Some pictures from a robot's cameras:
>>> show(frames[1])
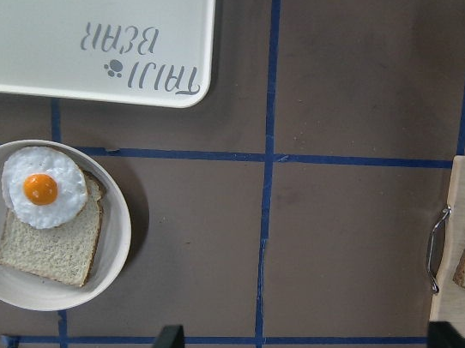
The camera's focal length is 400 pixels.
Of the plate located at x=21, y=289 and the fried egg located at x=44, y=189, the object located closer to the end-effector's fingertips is the fried egg.
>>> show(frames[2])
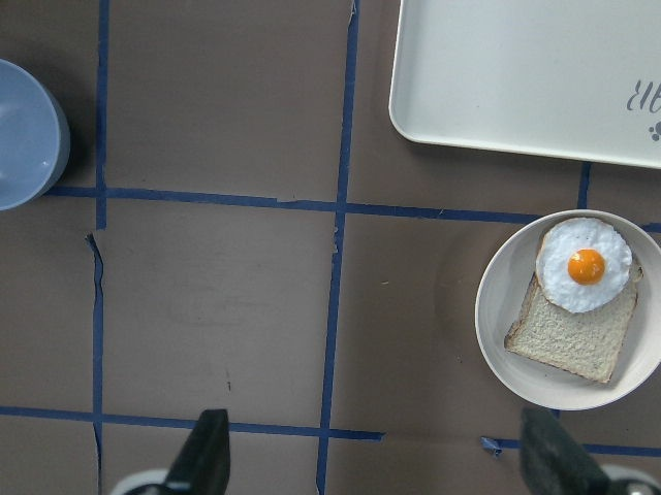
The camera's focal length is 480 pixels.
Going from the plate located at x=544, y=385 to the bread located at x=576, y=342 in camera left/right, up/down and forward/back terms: 1 in right, 2 in up and 0 in back.
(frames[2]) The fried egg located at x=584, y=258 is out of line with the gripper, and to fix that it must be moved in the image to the left.
